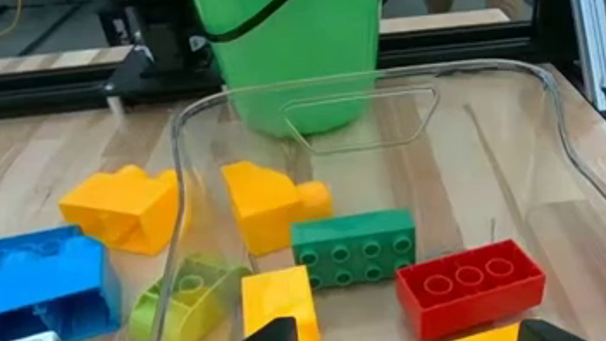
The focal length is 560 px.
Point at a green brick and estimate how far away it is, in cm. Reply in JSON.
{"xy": [353, 248], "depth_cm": 28.6}
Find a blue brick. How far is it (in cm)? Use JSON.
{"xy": [37, 285], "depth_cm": 28.1}
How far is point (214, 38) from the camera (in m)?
0.400
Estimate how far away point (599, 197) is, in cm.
36.0
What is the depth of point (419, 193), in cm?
37.8
